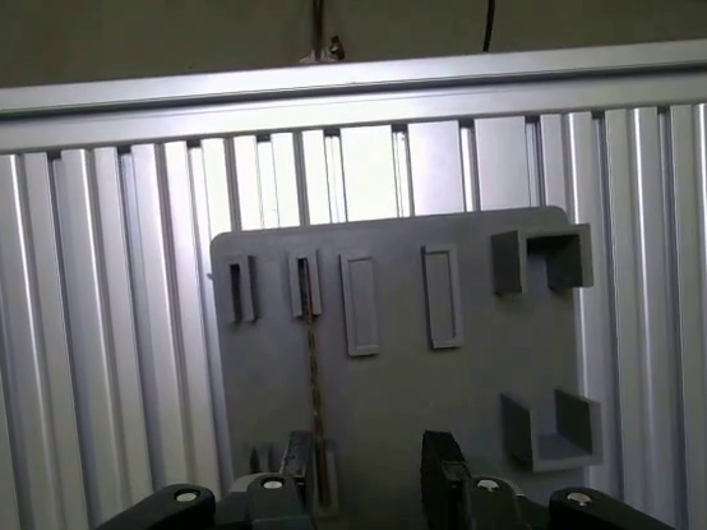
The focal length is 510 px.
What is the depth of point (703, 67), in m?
0.296
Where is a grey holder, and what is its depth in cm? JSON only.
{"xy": [573, 446], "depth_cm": 27.5}
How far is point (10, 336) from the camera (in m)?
0.290
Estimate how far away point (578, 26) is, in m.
0.321
